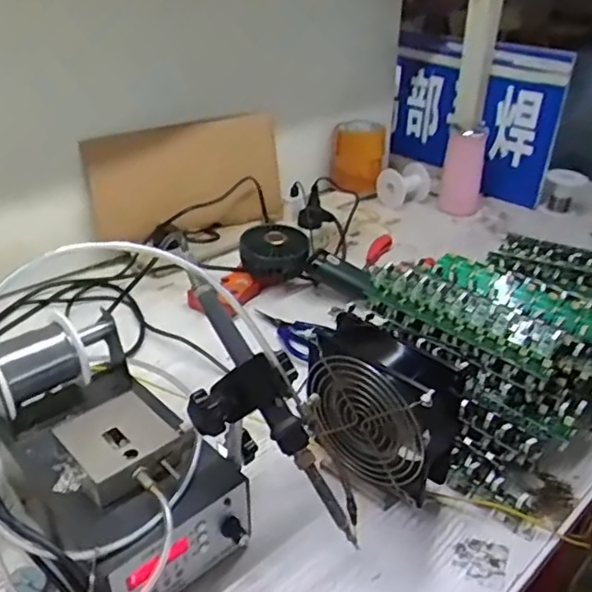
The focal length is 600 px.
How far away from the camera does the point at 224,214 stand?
2.839 ft

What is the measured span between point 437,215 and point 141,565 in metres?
0.784

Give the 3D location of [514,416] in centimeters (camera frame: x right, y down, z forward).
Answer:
(18.2, 10.0, 50.2)

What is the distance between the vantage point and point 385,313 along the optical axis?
62.0cm

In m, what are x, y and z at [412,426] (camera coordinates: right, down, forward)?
(0.084, 0.094, 0.435)

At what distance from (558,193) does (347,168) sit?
365 millimetres

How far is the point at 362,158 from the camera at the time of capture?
103.7cm

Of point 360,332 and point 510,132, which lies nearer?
point 360,332

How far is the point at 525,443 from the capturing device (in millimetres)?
490

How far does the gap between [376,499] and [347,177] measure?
0.658 meters

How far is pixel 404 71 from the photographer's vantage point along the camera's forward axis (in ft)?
3.800

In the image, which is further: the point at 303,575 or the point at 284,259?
the point at 284,259

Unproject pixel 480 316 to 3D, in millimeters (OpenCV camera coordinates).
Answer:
(177, 20, 581)

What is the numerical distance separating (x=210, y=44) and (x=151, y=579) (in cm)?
94.5

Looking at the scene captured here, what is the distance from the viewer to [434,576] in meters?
0.439

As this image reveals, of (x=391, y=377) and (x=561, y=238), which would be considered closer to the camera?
(x=391, y=377)

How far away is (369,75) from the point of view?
42.02 inches

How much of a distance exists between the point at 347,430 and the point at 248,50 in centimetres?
78.7

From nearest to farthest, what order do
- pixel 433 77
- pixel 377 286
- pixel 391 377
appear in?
1. pixel 391 377
2. pixel 377 286
3. pixel 433 77

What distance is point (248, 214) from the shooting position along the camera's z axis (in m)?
0.871

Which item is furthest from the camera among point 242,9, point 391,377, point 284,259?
point 242,9

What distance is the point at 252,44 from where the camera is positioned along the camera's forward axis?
1034 mm

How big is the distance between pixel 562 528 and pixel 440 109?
85.6 centimetres
